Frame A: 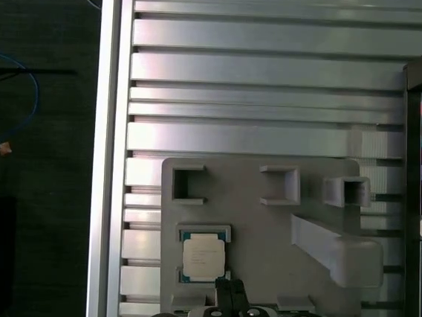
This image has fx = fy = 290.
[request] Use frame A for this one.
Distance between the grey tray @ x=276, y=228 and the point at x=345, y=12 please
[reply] roughly 25.9 cm
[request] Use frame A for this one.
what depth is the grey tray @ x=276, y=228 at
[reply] roughly 31.6 cm
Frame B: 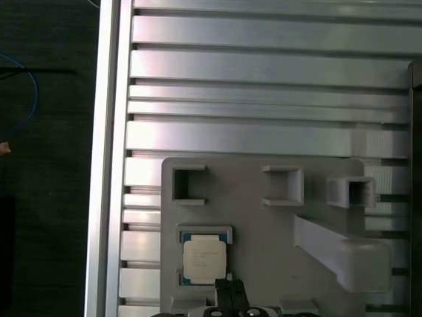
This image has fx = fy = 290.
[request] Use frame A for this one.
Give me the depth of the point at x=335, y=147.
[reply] roughly 32.6 cm
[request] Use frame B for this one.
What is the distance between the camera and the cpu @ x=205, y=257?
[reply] roughly 29.2 cm
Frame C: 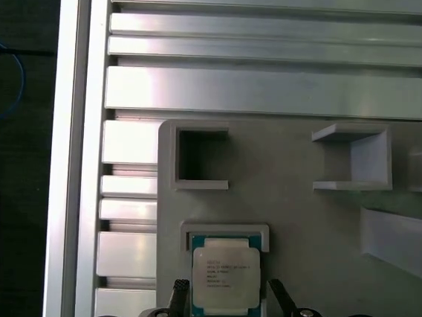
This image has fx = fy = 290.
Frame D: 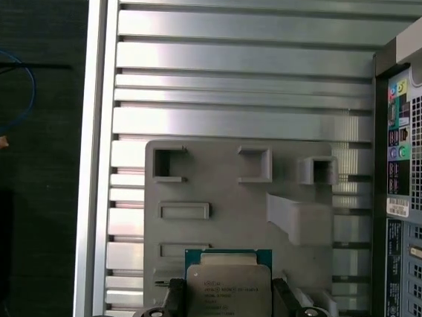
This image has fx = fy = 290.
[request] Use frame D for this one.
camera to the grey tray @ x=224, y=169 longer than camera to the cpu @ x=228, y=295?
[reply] yes
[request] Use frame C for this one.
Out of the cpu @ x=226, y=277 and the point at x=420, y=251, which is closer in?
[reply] the point at x=420, y=251
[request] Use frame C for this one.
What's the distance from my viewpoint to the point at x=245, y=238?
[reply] roughly 18.8 cm
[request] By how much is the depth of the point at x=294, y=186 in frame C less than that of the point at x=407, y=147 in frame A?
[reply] 10.7 cm
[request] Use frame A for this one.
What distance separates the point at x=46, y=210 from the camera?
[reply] roughly 118.3 cm
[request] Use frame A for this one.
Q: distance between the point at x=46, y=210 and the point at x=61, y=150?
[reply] roughly 24.9 cm
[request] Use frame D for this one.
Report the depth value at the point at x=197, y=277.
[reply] roughly 14.1 cm
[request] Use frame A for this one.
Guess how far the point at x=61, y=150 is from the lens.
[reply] roughly 119.9 cm
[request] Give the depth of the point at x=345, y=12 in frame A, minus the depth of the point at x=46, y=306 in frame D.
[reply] -82.3 cm
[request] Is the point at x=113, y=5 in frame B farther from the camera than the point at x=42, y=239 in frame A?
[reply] no
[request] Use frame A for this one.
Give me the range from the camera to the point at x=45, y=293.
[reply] roughly 116.1 cm
